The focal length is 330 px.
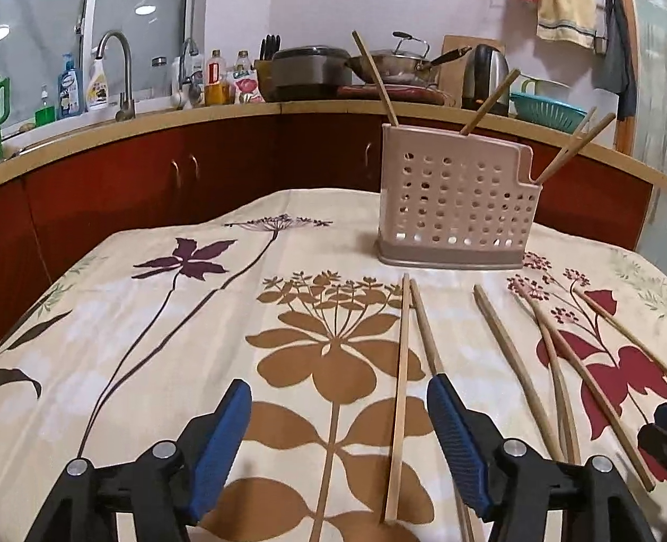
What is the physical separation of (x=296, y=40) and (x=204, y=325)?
66.60 inches

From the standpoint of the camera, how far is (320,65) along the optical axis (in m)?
0.990

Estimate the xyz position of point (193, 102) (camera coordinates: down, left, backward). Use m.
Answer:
(-0.699, 0.567, -1.111)

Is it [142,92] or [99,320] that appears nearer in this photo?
[99,320]

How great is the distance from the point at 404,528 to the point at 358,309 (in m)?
0.182

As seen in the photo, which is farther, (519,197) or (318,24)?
(318,24)

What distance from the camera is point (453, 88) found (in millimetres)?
1073

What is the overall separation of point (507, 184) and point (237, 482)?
348 mm

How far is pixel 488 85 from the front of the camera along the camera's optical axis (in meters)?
0.732

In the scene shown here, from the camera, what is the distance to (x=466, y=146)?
0.918 ft

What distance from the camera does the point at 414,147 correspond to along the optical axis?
287 millimetres

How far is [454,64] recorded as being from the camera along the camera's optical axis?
1027mm

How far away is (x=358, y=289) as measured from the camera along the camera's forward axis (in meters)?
0.301

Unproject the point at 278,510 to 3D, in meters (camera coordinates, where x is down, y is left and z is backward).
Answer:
(0.115, 0.028, -0.124)

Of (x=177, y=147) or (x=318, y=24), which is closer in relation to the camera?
(x=177, y=147)

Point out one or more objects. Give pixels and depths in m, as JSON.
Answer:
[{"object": "pink perforated utensil holder", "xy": [457, 206], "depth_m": 0.314}, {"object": "kitchen counter", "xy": [228, 110], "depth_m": 0.792}, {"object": "flowered tablecloth", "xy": [175, 349], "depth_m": 0.225}]

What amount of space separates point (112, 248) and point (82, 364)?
262mm

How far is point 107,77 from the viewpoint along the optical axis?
87.1cm
